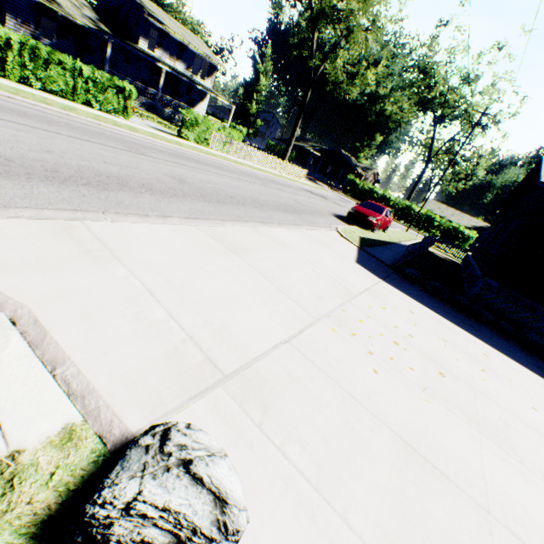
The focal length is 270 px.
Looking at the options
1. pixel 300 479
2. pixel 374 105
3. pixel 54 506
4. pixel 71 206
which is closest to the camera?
pixel 54 506

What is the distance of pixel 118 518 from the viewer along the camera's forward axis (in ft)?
4.36

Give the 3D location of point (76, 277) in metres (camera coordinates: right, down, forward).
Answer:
(-2.13, 0.06, 2.96)

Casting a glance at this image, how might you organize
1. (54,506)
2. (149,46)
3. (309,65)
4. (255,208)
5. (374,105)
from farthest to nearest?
(374,105), (149,46), (309,65), (255,208), (54,506)

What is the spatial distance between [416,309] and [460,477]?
4767 millimetres

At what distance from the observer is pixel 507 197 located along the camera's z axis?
55.6 feet

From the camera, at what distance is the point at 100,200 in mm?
4957

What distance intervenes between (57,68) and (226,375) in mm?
16211

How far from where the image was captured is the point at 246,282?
14.6 ft

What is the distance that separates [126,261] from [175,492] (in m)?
2.90

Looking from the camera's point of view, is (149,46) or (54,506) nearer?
(54,506)

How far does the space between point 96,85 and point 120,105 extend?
1.37 m

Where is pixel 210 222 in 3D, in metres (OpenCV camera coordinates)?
(-1.44, -1.16, 6.37)

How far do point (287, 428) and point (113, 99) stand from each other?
17617 millimetres

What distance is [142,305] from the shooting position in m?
3.01

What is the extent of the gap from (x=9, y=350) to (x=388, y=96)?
82621mm

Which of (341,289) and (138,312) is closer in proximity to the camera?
(138,312)

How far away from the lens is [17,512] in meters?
1.34

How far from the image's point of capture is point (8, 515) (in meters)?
1.32

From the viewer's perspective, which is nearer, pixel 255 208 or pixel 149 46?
pixel 255 208

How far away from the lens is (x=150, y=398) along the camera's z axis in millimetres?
2186

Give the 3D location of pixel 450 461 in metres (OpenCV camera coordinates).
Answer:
(1.91, 2.04, 2.92)

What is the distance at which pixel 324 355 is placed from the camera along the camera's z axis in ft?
12.0
